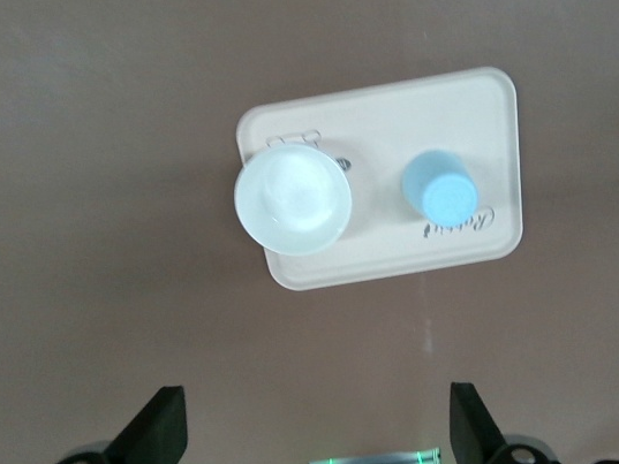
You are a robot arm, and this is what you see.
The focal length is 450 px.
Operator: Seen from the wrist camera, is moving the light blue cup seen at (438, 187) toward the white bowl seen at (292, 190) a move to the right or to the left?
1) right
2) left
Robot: 2
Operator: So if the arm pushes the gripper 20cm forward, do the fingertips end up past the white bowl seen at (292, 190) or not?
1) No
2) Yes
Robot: 1
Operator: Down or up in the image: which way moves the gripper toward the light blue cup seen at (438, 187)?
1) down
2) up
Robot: 2
